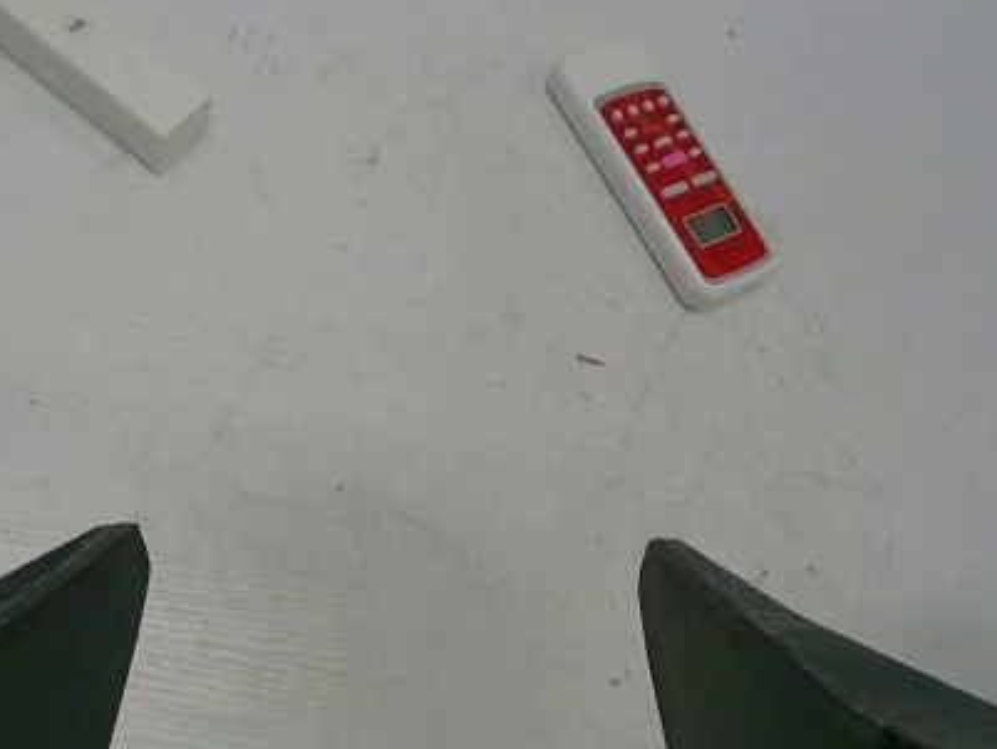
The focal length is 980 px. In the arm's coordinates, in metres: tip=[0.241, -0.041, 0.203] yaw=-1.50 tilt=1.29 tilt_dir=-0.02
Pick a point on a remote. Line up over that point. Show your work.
Remote: pixel (88, 58)
Where the gripper would land: (225, 703)
Error right in the image ≈ -0.074 m
Error up in the image ≈ 0.223 m
Image right, in the arm's axes = (cos(yaw), sin(yaw)) = (cos(-1.50), sin(-1.50)) = (0.071, -0.997)
Image up, in the arm's axes = (-sin(yaw), cos(yaw)) = (0.997, 0.071)
Move = error right × image right + error up × image up = -0.074 × (0.071, -0.997) + 0.223 × (0.997, 0.071) = (0.217, 0.090) m
New position = tip + move = (0.241, -0.041) + (0.217, 0.090) = (0.458, 0.049) m
Length of the move = √(0.217² + 0.090²) = 0.235 m
Already lined up (within 0.02 m)? 0.235 ≥ 0.02, so no
